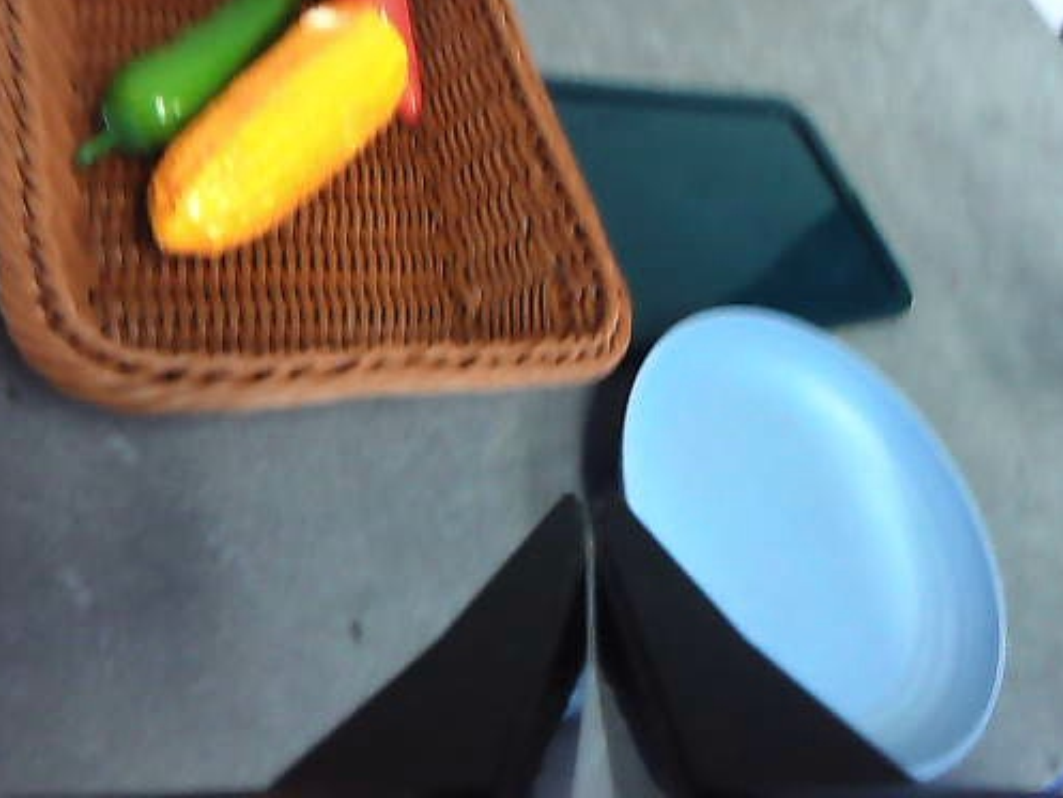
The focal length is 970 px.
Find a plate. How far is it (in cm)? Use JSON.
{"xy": [796, 486], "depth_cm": 44.1}
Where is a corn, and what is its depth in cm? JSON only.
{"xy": [306, 108], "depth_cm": 33.9}
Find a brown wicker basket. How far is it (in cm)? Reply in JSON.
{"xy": [454, 264], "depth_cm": 39.4}
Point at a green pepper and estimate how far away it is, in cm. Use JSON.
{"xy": [155, 97], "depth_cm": 32.8}
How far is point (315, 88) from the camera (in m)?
0.345
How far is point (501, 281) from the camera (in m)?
0.380
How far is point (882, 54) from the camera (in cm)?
76.0
